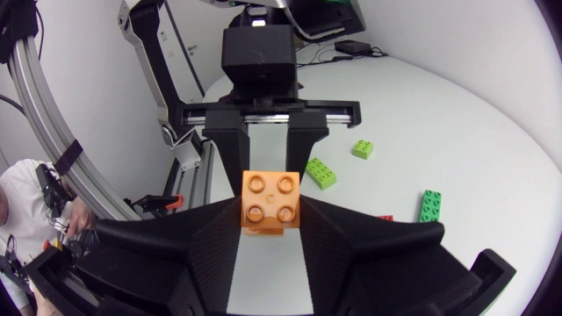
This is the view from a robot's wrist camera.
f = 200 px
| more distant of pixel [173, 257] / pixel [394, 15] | Pixel [394, 15] |
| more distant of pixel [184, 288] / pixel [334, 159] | Pixel [334, 159] |
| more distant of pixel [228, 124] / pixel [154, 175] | Pixel [154, 175] |
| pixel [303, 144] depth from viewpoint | 14.7 centimeters |
